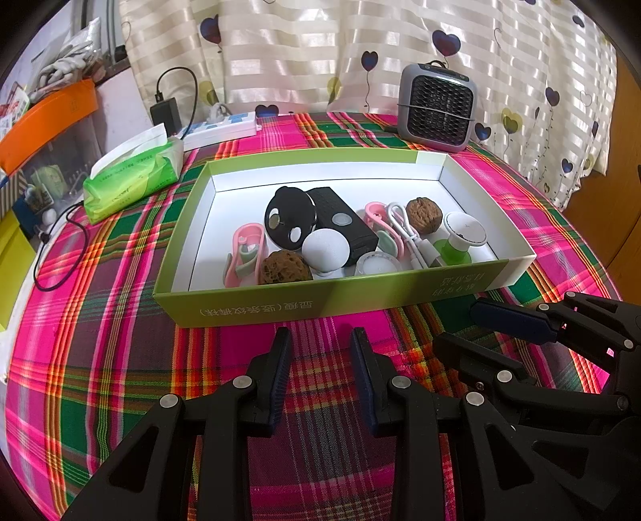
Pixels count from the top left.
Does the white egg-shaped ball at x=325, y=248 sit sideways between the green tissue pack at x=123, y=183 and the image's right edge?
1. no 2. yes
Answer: 2.
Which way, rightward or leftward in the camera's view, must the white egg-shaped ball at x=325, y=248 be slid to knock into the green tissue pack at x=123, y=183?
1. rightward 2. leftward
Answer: 2.
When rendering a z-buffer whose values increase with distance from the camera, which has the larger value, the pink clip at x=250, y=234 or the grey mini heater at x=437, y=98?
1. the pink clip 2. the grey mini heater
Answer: 2.
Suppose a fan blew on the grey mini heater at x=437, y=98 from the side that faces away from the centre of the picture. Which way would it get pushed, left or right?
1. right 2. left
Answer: 2.
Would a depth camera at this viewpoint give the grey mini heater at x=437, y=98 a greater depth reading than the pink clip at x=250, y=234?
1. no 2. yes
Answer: 2.
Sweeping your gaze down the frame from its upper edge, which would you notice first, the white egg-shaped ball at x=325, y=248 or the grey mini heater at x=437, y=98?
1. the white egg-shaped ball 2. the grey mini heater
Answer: 2.
